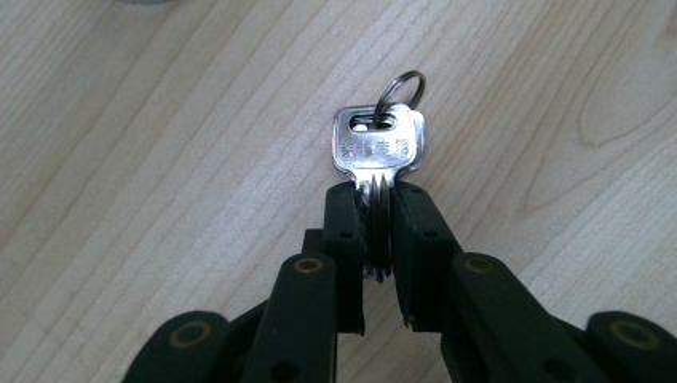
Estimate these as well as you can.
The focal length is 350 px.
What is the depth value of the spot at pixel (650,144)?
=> About 4 inches.
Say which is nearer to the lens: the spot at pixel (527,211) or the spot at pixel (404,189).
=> Should be the spot at pixel (404,189).
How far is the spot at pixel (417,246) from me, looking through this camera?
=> Somewhere near 3 inches.
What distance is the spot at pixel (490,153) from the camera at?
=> Roughly 4 inches.
